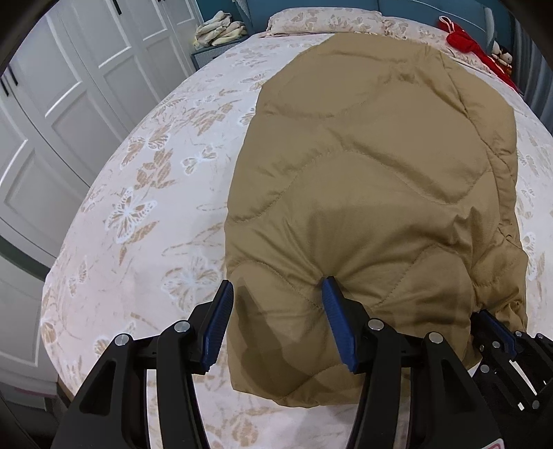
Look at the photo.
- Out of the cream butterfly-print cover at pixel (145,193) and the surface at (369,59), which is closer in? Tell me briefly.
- Looks like the surface at (369,59).
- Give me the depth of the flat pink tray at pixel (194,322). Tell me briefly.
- I'd need a view that shows the flat pink tray, and this one doesn't.
